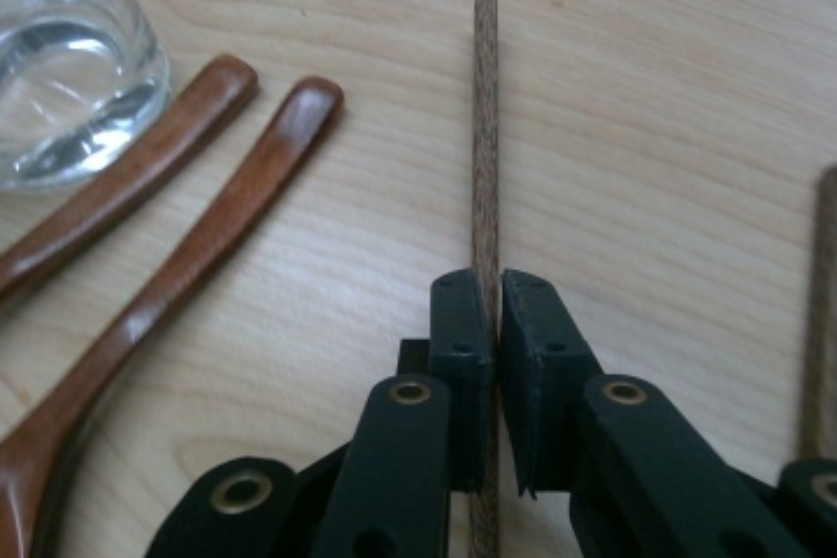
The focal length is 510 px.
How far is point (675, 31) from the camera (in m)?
0.156
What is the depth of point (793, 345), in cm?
11.6
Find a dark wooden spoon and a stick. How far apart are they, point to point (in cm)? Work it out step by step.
Dark wooden spoon: pixel (222, 87), depth ≈ 14.1 cm
Stick: pixel (831, 296), depth ≈ 11.6 cm
Offset in the image plane ≈ 16.3 cm
Depth offset = 14.1 - 11.6 = 2.5 cm
Straight-line distance = sqrt(offset in the image plane^2 + depth offset^2) = sqrt(16.3^2 + 2.5^2) = 16.5 cm
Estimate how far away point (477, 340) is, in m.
0.079
